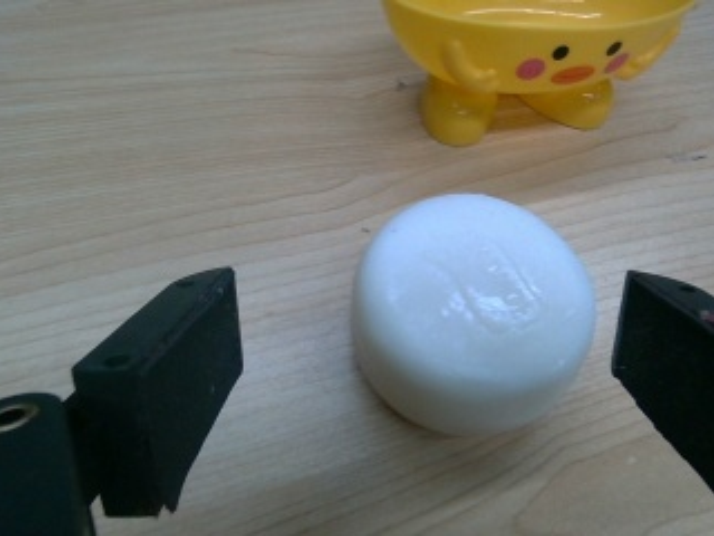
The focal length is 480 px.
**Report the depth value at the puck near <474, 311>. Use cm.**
11.8

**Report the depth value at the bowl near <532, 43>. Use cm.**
16.1

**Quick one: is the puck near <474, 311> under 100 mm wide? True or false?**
True.

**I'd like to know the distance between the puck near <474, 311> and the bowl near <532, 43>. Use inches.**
3.9

